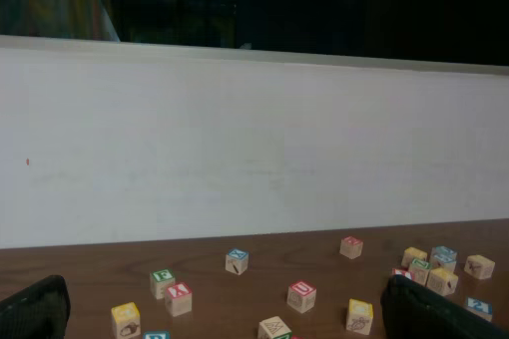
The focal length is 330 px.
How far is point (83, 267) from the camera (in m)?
0.558
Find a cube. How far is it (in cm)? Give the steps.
Location: (126, 315)
Opposite edges: (121, 306), (130, 337)
Span in pixels = sqrt((130 - 121)**2 + (337 - 306)**2) = 32 px
Physical span ~ 4.1 cm
Distance from the camera = focal length * physical span / span in pixels = 330 * 4.1 / 32 = 42.3 cm
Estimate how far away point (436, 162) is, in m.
0.754
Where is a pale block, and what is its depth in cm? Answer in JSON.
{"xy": [478, 267], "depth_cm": 57.5}
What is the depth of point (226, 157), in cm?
64.5
